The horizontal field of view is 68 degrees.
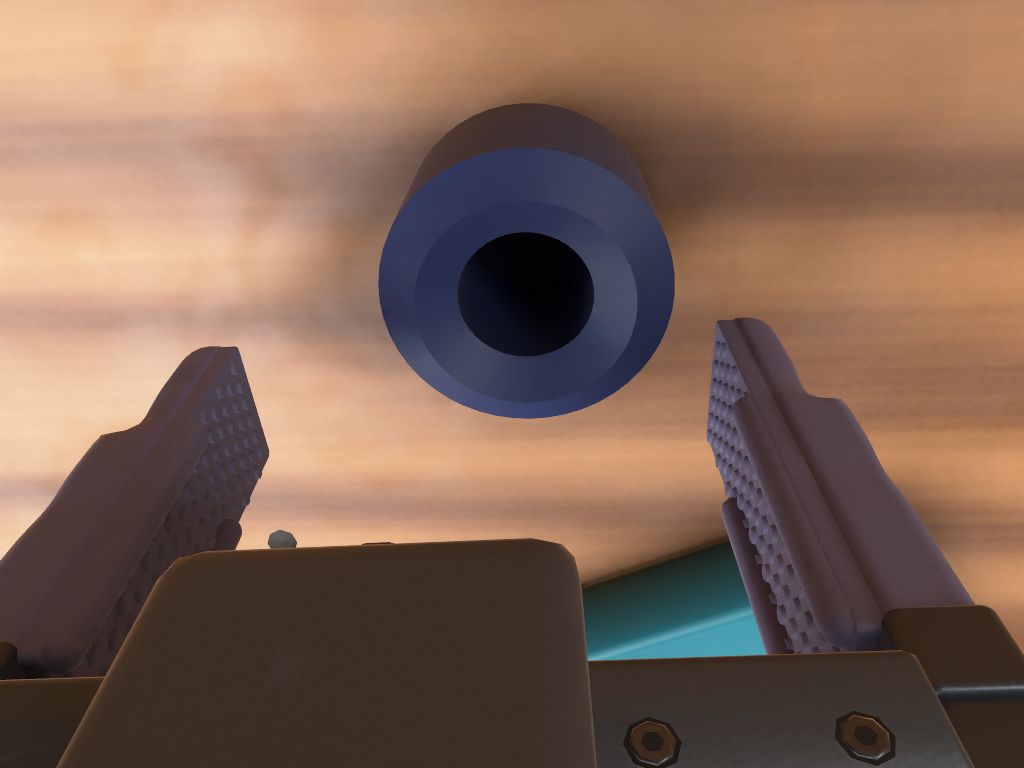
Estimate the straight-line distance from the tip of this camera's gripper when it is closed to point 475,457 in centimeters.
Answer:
5.4

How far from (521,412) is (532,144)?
5.3 cm

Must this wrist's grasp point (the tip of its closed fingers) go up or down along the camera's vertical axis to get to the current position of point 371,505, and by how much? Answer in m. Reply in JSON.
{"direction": "down", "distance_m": 0.034}

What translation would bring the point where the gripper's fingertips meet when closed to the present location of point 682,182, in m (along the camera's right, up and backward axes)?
(0.044, 0.046, -0.008)

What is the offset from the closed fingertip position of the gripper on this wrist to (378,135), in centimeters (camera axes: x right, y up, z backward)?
(-2.2, 5.5, -0.5)

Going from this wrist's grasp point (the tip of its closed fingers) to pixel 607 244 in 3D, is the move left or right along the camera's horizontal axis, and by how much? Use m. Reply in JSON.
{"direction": "right", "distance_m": 0.024}

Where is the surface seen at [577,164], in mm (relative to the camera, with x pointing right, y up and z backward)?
(11, 37, -129)

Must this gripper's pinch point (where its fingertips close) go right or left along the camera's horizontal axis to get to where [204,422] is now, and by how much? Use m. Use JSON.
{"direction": "left", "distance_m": 0.048}

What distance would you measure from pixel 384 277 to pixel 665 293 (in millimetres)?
52

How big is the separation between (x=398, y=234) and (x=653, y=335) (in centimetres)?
5.2

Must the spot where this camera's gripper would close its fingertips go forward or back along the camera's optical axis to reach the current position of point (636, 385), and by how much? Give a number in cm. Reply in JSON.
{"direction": "forward", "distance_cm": 3.6}

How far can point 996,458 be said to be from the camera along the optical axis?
203 mm

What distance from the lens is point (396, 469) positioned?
0.212 meters

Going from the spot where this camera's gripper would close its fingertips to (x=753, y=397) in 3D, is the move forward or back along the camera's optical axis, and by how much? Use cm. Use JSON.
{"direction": "back", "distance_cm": 3.3}

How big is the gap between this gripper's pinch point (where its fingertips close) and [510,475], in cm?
5.9

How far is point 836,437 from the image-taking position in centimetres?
11.3

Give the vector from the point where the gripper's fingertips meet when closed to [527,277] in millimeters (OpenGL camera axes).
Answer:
(10, 26, -18)

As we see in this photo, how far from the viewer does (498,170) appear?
0.423 feet

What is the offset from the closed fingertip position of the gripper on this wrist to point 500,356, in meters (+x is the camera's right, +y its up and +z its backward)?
(0.004, 0.007, 0.008)

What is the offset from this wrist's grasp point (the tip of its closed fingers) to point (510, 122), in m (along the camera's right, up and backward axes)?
(0.006, 0.051, 0.013)
